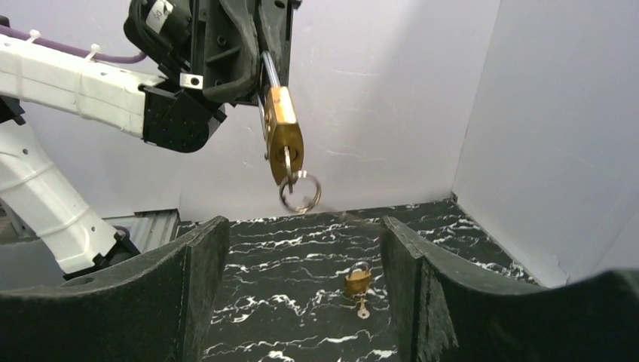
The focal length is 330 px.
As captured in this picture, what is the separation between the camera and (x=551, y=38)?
60.6 centimetres

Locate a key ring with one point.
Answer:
(299, 191)

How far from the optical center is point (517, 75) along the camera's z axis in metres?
0.685

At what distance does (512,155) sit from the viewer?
71.4 cm

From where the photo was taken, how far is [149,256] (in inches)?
3.78

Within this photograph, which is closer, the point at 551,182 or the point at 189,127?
the point at 189,127

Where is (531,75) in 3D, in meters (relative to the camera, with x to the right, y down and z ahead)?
(0.426, -0.219, 0.652)

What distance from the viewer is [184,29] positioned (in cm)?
28.4

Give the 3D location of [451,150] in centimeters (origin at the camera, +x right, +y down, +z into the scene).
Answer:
(35.2, -9.0, 87.1)

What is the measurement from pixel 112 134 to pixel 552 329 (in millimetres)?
785

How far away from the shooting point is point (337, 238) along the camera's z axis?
2.391ft

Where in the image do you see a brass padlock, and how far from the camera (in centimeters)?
(285, 139), 11.5 centimeters

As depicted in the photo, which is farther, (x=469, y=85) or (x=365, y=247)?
(x=469, y=85)

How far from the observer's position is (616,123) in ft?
1.688

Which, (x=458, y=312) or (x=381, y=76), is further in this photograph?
(x=381, y=76)

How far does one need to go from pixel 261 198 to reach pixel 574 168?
0.654 m

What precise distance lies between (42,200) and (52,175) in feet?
0.110

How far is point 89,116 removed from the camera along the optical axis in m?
0.330

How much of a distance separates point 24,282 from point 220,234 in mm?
684
